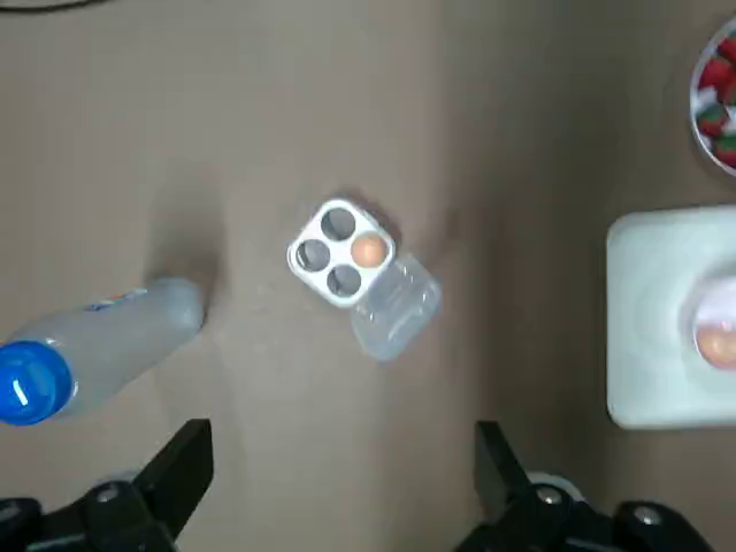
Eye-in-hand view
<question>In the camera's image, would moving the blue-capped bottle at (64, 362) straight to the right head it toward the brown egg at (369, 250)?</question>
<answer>yes</answer>
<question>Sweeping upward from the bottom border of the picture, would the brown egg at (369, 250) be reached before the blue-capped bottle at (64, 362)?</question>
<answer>no</answer>
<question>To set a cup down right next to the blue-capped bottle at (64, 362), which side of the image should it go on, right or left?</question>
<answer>left</answer>
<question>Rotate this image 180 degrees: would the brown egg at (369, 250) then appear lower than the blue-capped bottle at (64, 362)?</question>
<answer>yes</answer>
